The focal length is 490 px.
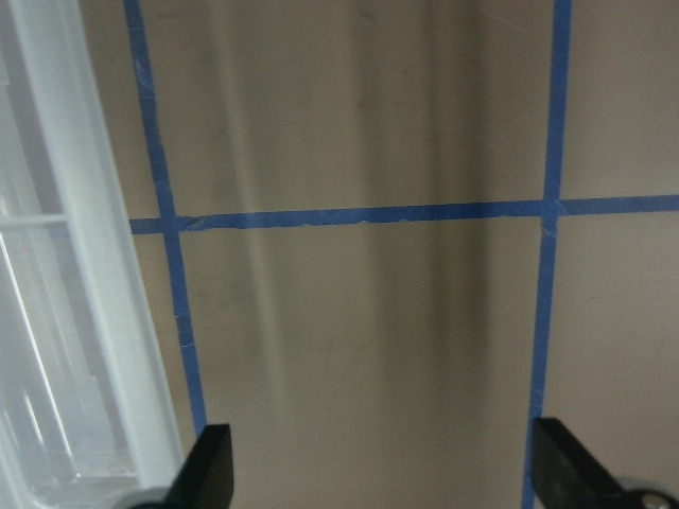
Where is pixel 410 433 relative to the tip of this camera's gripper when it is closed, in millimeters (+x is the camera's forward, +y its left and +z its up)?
(193, -37, -70)

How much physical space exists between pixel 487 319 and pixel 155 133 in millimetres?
239

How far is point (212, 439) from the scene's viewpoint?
5.26 inches

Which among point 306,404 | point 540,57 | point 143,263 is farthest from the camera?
point 306,404

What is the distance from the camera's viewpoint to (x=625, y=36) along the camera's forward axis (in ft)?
0.893

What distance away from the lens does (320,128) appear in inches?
11.44

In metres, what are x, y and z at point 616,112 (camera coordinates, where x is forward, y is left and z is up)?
(0.285, -0.159, 0.082)

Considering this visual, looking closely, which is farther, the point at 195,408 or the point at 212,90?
the point at 195,408

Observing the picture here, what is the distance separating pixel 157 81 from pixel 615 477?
41.4 cm

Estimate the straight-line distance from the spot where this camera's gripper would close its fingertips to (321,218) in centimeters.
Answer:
16.9

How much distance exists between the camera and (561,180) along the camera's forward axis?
297mm

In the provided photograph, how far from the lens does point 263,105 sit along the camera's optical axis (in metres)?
0.287

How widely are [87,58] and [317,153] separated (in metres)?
0.141

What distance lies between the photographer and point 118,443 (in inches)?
14.02

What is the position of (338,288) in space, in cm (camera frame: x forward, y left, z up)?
(32.1, 0.2, -2.2)

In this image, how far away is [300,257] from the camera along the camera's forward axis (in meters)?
0.315

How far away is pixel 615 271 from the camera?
314mm

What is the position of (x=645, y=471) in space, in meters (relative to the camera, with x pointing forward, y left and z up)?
(0.360, -0.223, -0.160)

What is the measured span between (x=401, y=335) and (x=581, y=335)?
12.0 centimetres

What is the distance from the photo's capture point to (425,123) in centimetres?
28.8

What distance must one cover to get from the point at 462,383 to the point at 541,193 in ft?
0.452

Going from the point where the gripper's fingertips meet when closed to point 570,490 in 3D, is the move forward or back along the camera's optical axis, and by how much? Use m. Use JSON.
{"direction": "back", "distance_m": 0.040}

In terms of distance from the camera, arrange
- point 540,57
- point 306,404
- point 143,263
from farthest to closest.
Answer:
point 306,404 > point 143,263 > point 540,57

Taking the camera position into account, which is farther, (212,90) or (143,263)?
(143,263)

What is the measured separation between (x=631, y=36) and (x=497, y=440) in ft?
0.893

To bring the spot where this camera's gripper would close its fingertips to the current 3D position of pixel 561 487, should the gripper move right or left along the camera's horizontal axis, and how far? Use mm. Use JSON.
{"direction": "right", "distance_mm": 44}
